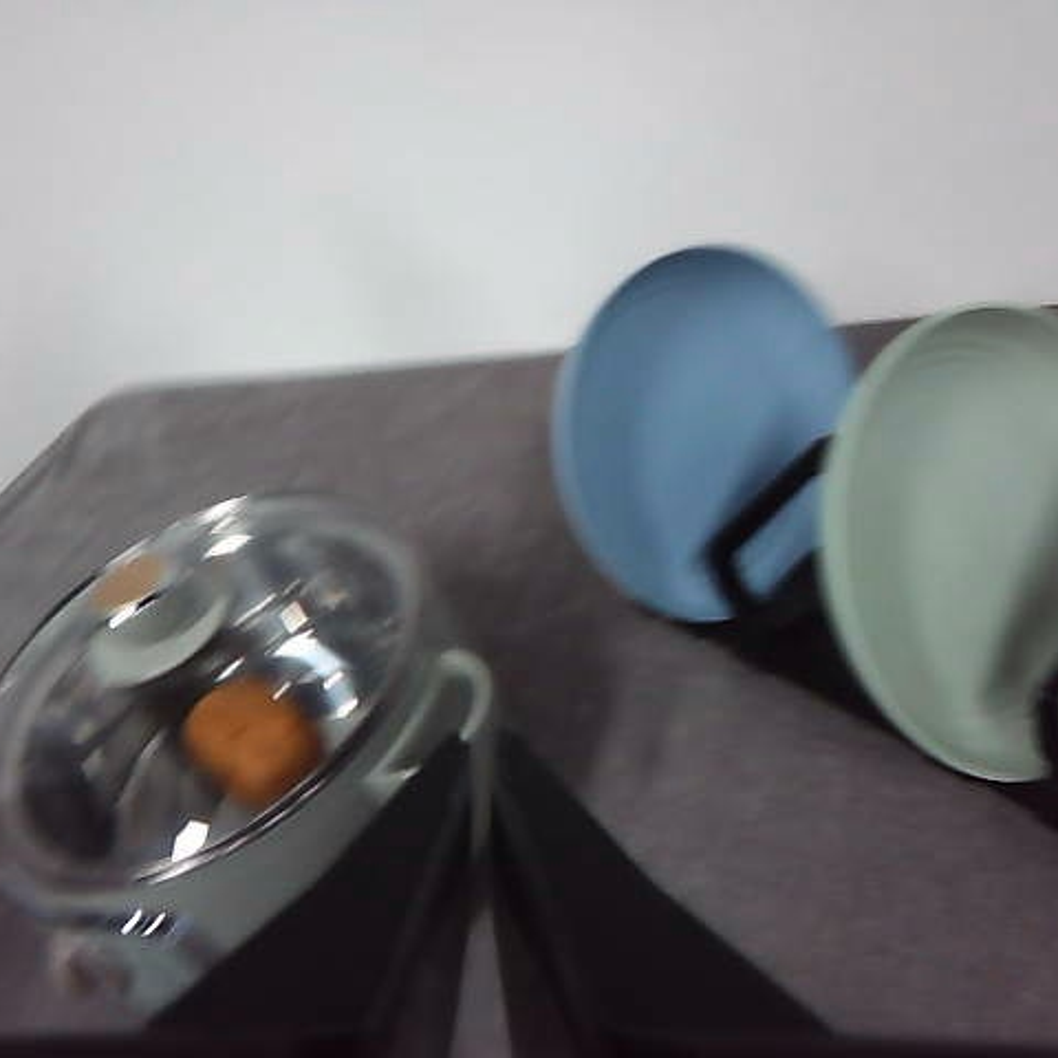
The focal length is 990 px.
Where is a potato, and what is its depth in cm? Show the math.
Position in the image: (250, 739)
Edge pixels: (210, 776), (295, 699)
Apparent span = √((295 - 210)² + (776 - 699)²) = 115 px
Physical span ≈ 5.6 cm
Distance from the camera = focal length × physical span / apparent span = 990 × 5.6 / 115 = 48.2 cm
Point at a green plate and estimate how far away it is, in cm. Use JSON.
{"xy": [977, 532], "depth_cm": 44.7}
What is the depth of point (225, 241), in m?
0.925
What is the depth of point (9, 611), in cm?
84.4
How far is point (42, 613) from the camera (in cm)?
82.8
